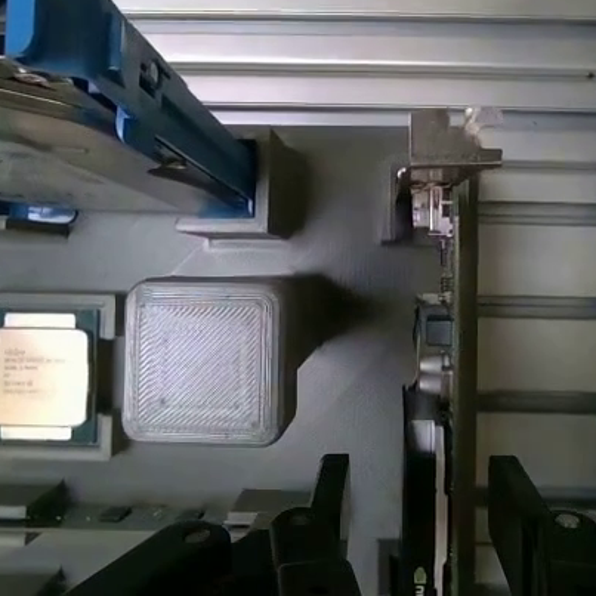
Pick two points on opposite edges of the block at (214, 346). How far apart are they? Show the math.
Real span ≈ 2.8 cm
Opposite edges: (214, 278), (214, 444)
Span in the image = 444 − 278 = 166 px
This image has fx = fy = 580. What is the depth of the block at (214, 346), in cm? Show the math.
Depth = focal length × real span / span in the image = 580 × 2.8 / 166 = 9.8 cm
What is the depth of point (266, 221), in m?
0.202
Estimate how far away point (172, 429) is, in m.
0.098
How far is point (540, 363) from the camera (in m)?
0.244
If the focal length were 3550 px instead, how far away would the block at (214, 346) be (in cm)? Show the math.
Depth = focal length × real span / span in the image = 3550 × 2.8 / 166 = 59.9 cm
